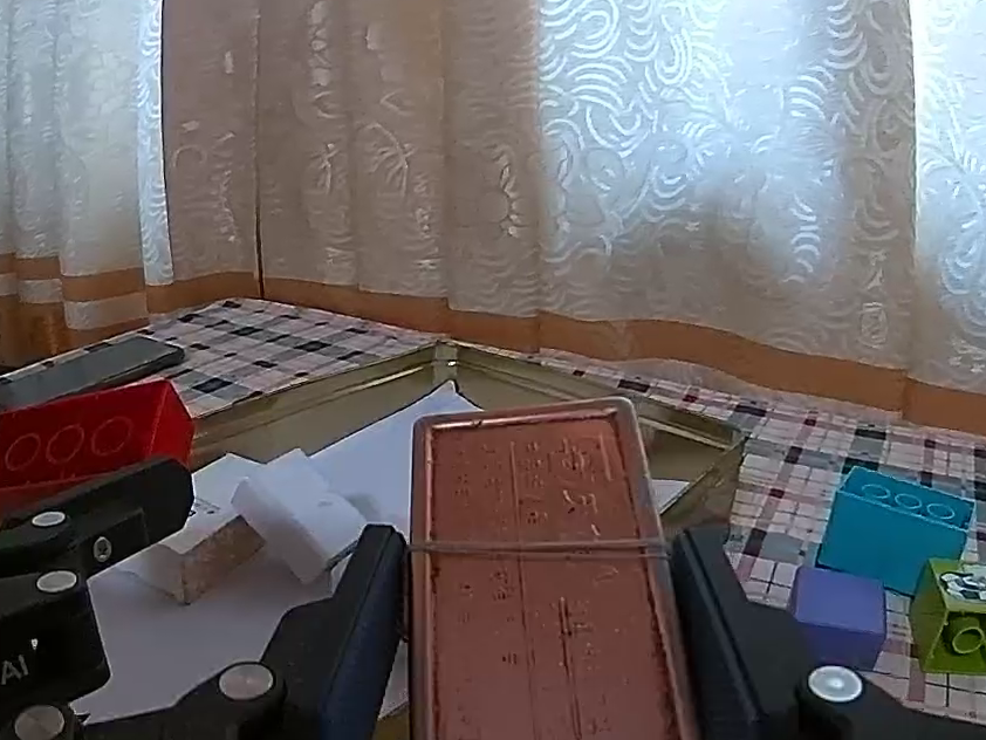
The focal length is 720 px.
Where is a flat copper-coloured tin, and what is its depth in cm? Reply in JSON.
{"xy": [548, 595], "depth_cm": 10.6}
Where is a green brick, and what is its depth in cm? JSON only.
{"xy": [966, 611], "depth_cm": 22.1}
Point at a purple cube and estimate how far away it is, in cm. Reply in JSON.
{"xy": [841, 611], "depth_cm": 24.2}
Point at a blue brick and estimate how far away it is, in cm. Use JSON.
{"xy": [894, 518], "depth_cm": 27.2}
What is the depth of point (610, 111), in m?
0.483
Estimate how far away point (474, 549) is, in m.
0.112
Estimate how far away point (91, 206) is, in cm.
71.5
